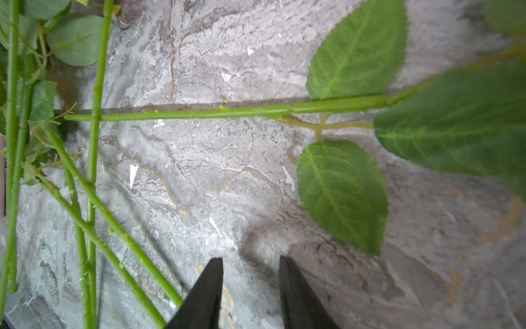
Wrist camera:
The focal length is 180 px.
Give the distance from the end effector fingertips to the smooth stem near (55, 141). I need it in centimetres. A rough figure will do. Number only.
20
Could you tell me how far to the left or right the long green stem near (92, 278) is from the fingers? I need it in centimetres. A rough figure will do.
14 to the left
Need depth of the long green stem near (92, 278) from the camera. I need it in centimetres. A rough figure will do. Number only.
16
Relative to the claw's center line in the wrist camera, how far up or down is the long green stem near (92, 278)? I need it in centimetres. A rough figure will do.
6 down
